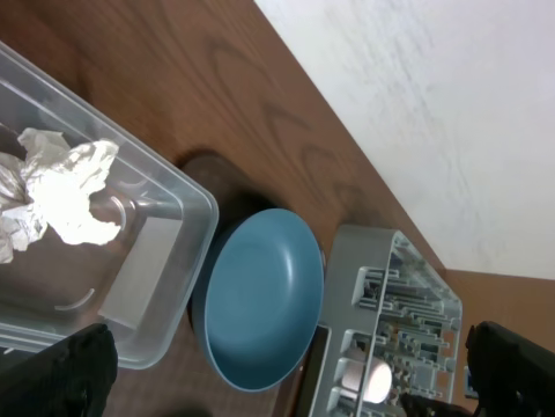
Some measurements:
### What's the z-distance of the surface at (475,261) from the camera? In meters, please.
~1.012m

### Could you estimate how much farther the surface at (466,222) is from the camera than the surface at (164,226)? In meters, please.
~0.507m

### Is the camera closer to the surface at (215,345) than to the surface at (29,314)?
No

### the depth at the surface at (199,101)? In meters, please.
~0.406m

